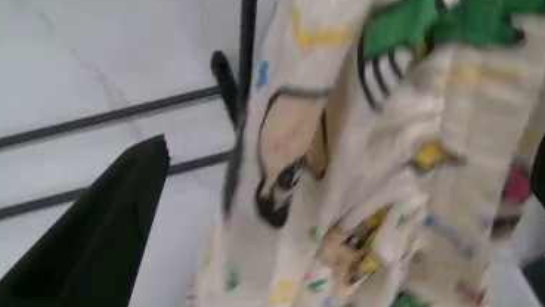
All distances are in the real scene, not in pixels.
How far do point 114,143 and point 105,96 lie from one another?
125mm

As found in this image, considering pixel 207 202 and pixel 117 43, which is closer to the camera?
pixel 207 202

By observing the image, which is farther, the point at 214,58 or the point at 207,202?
the point at 214,58

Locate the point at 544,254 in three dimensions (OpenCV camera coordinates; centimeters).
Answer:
(58.9, 22.0, 98.0)

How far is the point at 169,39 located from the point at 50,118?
0.323m

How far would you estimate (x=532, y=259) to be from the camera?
38.35 inches

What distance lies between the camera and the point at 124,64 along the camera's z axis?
1.110m

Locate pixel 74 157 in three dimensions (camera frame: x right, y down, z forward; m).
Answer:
(-0.386, 0.008, 0.977)

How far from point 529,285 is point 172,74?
89.9 centimetres

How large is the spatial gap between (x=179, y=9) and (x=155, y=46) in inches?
5.24

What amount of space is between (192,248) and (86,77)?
18.16 inches

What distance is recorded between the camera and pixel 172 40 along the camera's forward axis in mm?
1161

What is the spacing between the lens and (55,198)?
3.039ft

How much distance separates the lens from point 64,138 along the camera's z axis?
99.6 centimetres

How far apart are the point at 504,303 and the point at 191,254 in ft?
2.066

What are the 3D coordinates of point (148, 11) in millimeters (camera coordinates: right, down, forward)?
(-298, -347, 1202)

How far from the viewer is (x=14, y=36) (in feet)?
3.661

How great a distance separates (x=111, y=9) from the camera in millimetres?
1191

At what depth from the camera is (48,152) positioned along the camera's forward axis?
0.976m

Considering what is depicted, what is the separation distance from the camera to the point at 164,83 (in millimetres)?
1096
